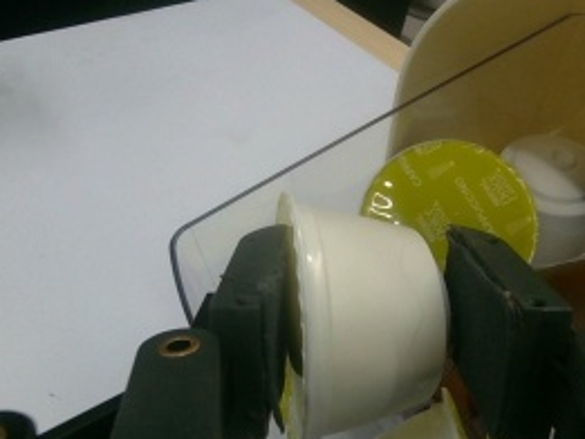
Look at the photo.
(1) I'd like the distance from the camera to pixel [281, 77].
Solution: 44.2 centimeters
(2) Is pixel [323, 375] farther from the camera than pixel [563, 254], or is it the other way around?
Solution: Pixel [563, 254]
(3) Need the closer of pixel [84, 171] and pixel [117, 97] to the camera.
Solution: Pixel [84, 171]
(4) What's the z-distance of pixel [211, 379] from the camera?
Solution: 6.2 centimeters
